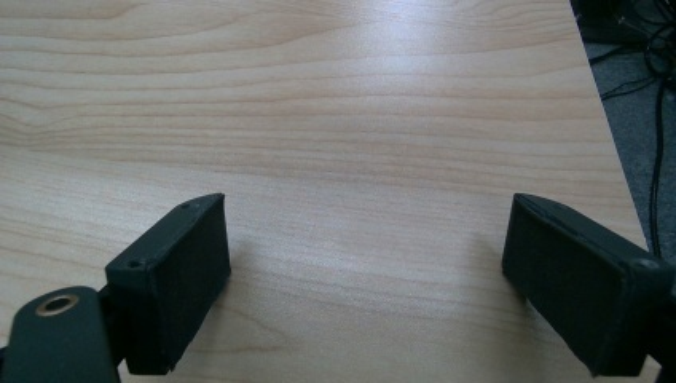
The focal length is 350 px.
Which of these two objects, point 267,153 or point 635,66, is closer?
point 267,153

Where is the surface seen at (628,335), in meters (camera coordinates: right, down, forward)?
(0.049, 0.024, 0.058)

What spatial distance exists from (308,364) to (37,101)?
0.144 meters

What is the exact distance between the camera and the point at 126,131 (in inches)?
4.99

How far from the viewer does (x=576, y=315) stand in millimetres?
65

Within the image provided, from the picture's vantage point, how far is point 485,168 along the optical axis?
0.116 meters

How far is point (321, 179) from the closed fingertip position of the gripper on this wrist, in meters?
0.018

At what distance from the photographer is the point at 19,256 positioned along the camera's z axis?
105 millimetres

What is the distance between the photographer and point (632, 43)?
104.7cm

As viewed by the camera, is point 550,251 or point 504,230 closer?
point 550,251

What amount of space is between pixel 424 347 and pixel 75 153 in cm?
13.2

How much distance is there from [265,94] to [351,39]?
46mm

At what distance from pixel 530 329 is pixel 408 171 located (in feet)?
0.187

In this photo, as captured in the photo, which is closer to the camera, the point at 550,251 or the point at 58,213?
the point at 550,251

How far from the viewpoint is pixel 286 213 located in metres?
0.110

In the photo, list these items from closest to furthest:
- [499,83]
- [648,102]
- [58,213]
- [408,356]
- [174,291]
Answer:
[174,291], [408,356], [58,213], [499,83], [648,102]

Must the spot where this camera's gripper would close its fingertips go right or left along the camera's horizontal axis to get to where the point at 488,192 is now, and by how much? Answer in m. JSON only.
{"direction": "right", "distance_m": 0.040}

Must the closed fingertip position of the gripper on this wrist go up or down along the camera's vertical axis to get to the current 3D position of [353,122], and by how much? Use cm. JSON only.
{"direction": "up", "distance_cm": 3.2}

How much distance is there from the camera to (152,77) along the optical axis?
0.459 ft

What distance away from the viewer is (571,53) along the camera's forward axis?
141 mm

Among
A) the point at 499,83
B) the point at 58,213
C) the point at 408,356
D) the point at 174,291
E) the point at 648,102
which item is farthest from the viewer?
the point at 648,102

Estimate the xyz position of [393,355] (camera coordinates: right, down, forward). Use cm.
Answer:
(1.4, 4.3, 9.0)

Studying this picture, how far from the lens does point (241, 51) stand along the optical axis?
14.6cm

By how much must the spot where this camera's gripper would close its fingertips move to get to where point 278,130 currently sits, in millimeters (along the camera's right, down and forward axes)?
(-30, -29, 13)

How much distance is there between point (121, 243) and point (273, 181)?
0.050m

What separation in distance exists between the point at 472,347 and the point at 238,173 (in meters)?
0.088

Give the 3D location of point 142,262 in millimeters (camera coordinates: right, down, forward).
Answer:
(-33, 12, 59)
